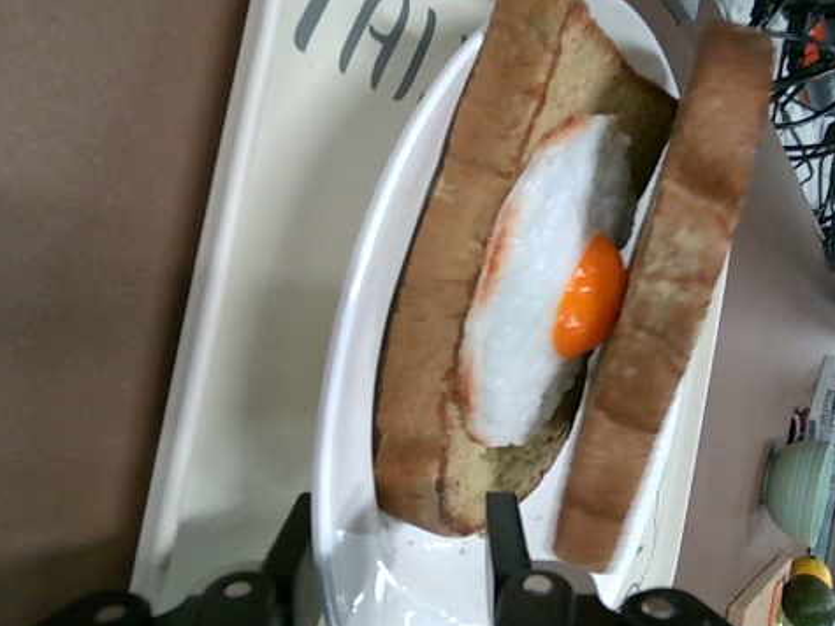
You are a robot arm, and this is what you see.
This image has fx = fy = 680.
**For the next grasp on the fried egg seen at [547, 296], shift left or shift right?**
The answer is right.

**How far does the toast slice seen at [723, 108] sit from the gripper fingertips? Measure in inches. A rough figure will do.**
The fingertips are 5 in from the toast slice seen at [723, 108].

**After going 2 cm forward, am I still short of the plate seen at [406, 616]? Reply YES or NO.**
NO

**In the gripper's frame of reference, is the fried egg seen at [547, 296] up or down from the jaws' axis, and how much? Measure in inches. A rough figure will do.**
For the arm to point straight at the fried egg seen at [547, 296], its up/down shift in the tool frame is 2 in up.

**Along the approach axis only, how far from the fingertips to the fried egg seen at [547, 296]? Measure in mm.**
9 mm forward.

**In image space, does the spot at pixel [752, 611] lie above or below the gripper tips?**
In the photo, the spot at pixel [752, 611] is below the gripper tips.

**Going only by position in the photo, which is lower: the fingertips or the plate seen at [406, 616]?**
The plate seen at [406, 616] is lower in the photo.

